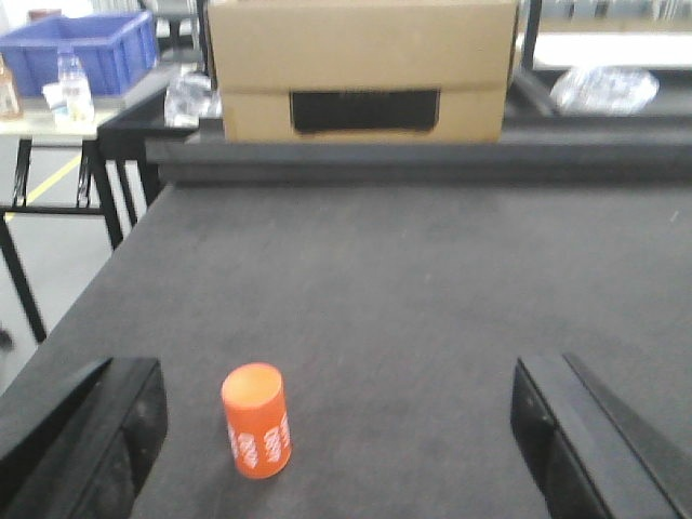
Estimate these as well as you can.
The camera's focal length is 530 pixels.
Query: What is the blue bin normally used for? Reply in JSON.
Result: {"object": "blue bin", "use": "storing and carrying items"}
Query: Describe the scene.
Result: A dark grey work surface stretches ahead, with two black gripper fingers at the lower left and right edges. A small orange cylinder with white markings stands on it. Behind are a cardboard box, some clear plastic items, and a side table with bottles and a blue bin.
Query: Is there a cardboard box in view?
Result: Yes, there is a cardboard box at the back.
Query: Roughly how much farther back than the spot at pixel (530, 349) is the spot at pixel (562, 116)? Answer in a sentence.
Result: It's 55.3 cm farther away.
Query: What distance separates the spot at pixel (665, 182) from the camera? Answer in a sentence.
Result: It's roughly 89.1 cm from the lens.
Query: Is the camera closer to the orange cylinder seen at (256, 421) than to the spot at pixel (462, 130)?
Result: Yep.
